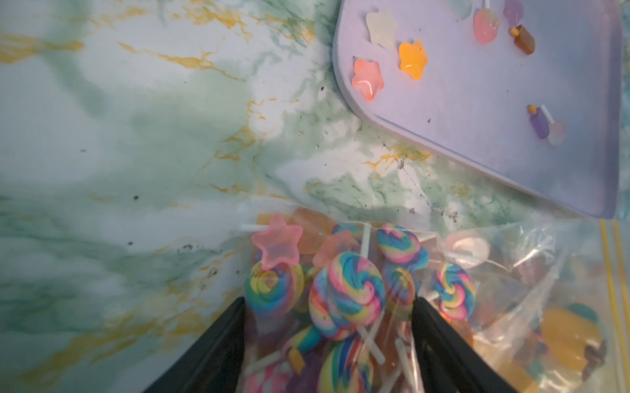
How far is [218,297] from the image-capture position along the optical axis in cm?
9.6

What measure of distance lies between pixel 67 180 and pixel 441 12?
0.728 feet

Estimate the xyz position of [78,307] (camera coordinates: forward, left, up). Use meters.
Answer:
(0.079, 0.089, -0.041)

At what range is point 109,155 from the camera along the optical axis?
3.32 inches

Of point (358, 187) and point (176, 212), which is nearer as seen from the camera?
point (176, 212)

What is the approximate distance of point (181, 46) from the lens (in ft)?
0.313

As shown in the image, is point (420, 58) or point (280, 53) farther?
point (420, 58)

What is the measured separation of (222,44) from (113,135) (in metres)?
0.058

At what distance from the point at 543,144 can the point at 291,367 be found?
0.273m

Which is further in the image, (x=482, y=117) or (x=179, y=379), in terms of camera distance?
(x=482, y=117)

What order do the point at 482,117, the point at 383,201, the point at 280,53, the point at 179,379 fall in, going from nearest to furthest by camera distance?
the point at 179,379 < the point at 280,53 < the point at 383,201 < the point at 482,117

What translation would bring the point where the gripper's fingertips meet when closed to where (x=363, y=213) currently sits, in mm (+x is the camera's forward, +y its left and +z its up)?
(35, -22, 35)

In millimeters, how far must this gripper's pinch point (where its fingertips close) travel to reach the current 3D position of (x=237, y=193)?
62

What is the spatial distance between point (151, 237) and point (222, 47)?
8.4 cm

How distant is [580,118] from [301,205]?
33.6 centimetres

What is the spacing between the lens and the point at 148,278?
0.087m

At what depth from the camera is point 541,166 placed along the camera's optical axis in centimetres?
20.7

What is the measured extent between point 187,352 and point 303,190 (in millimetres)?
73

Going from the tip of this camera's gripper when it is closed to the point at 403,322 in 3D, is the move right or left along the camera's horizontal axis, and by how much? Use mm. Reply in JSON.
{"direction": "right", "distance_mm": 30}

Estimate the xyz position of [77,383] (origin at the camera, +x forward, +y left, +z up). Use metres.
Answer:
(0.078, 0.087, -0.065)

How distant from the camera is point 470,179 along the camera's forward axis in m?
0.171

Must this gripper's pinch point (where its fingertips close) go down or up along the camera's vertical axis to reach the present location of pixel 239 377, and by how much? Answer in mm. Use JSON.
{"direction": "down", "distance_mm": 20}

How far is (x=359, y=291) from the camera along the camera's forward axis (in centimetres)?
8.0

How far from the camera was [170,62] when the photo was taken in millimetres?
94

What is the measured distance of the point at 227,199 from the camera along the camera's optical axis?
0.328ft

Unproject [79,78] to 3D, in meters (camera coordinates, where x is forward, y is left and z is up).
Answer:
(0.081, 0.091, 0.037)

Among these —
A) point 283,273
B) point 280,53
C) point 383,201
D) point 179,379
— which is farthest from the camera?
point 383,201
